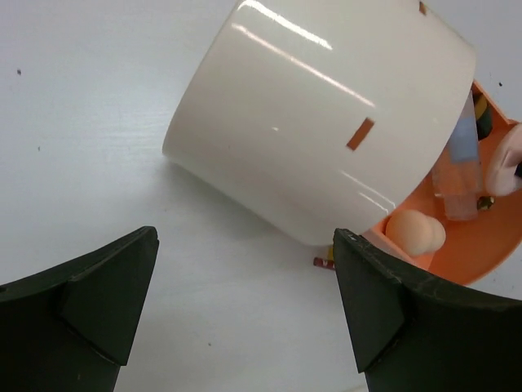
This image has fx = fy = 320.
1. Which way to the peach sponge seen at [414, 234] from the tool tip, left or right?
right
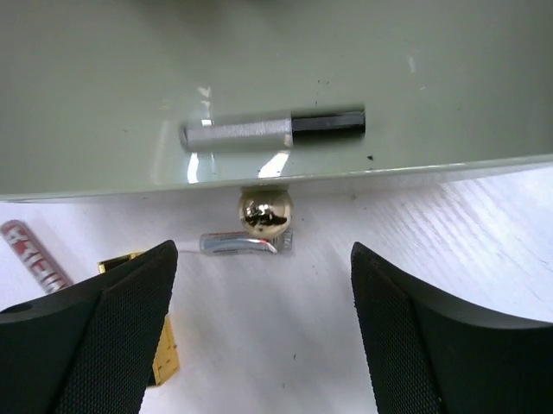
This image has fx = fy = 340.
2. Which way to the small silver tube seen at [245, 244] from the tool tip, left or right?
left
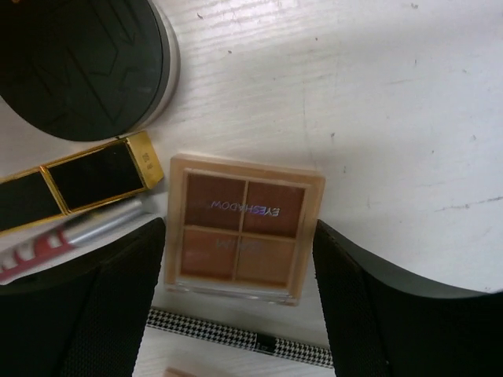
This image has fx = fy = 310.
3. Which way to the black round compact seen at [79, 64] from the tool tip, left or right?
left
